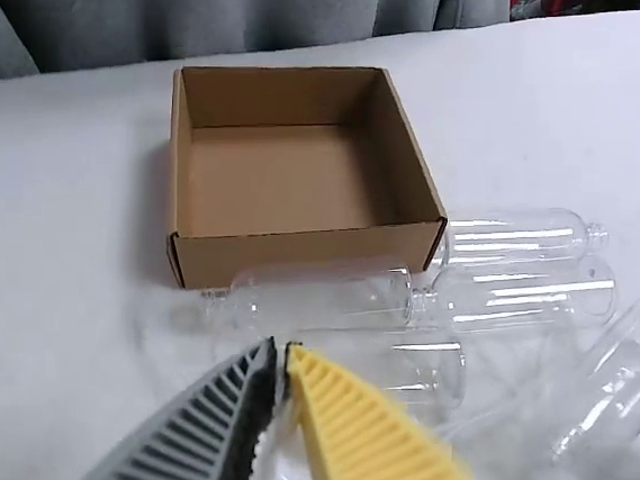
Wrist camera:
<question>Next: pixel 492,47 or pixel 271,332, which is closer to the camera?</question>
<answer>pixel 271,332</answer>
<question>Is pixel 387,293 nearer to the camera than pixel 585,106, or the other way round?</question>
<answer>pixel 387,293</answer>
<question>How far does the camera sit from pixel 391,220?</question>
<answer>0.340 m</answer>
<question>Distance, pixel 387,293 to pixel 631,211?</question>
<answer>0.178 m</answer>
